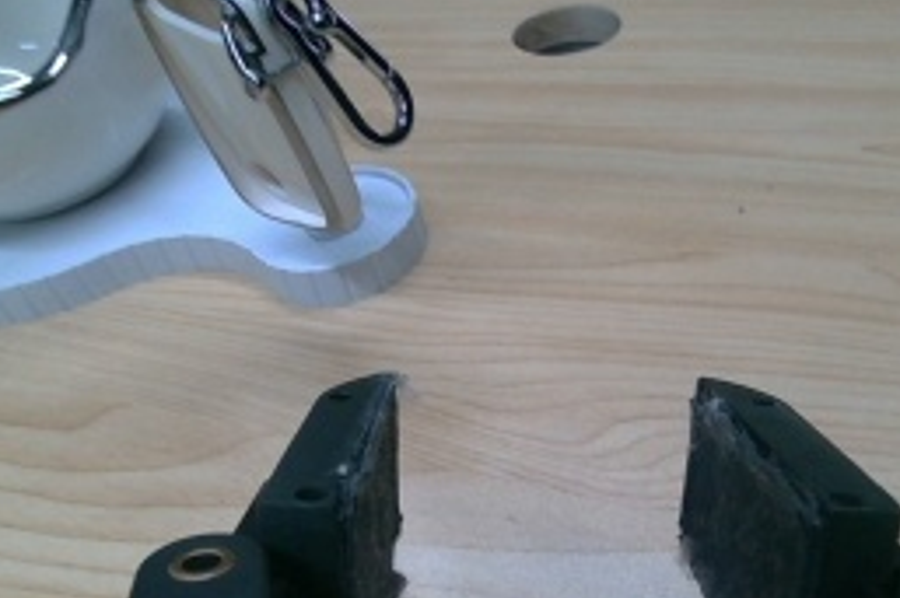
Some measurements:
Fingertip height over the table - 68 millimetres.
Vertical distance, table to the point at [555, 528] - 0 millimetres.
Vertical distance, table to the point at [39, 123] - 57 millimetres.
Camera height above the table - 158 millimetres.
